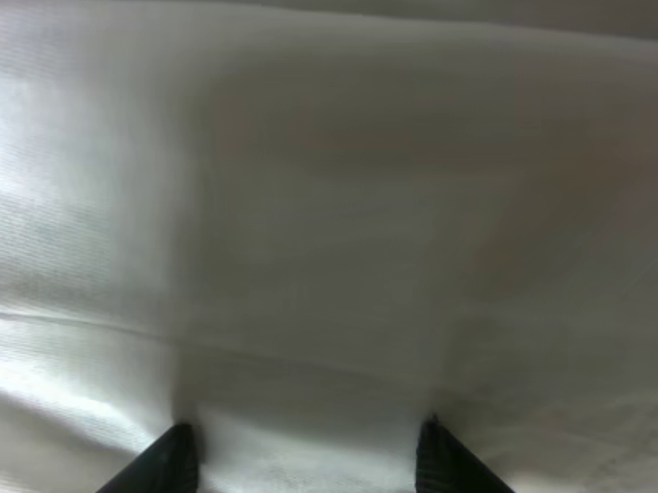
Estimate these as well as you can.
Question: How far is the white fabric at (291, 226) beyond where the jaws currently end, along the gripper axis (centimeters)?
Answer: 0.7 cm

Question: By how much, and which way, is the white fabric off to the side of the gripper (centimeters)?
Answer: 0.2 cm left

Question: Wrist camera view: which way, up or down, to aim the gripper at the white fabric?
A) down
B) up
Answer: B

